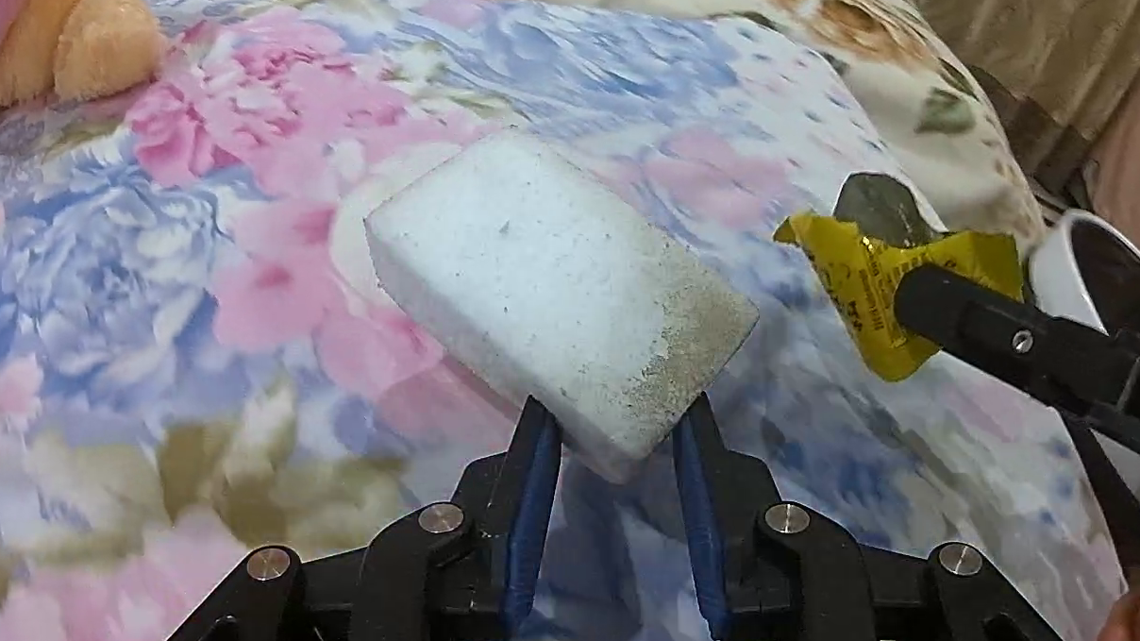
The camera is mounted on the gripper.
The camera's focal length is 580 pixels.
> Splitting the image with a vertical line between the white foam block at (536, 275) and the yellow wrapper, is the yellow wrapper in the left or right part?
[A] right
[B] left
A
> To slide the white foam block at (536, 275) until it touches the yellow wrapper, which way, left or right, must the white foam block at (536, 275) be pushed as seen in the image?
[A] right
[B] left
A
